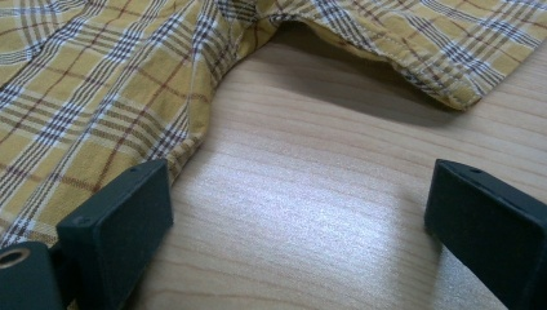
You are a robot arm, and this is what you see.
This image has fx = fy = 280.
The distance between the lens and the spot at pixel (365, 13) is 13.0cm.
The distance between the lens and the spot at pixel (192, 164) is 11.0cm.
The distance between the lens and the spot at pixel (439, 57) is 10.4cm.
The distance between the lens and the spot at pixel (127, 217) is 6.3cm.
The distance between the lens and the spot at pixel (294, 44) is 13.9cm.
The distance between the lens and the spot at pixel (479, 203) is 6.7cm.
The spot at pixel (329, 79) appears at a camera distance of 12.9cm.
